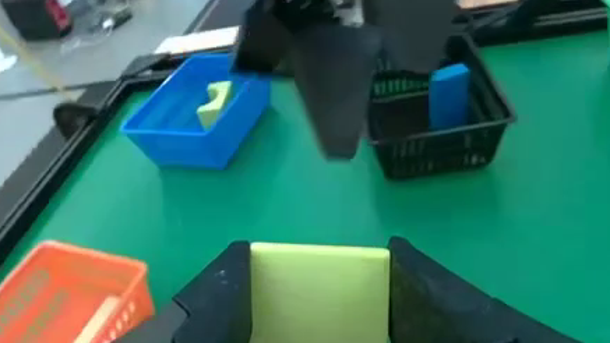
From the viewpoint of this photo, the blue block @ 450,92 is 40.1 centimetres away.
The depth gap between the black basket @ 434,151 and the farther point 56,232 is 8.2 centimetres.
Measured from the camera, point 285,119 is 51.1 centimetres away.
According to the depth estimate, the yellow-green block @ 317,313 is 11.0 centimetres from the camera.
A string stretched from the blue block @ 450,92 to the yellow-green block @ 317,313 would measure 33.1 centimetres.
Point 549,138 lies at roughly 39.7 centimetres from the camera.
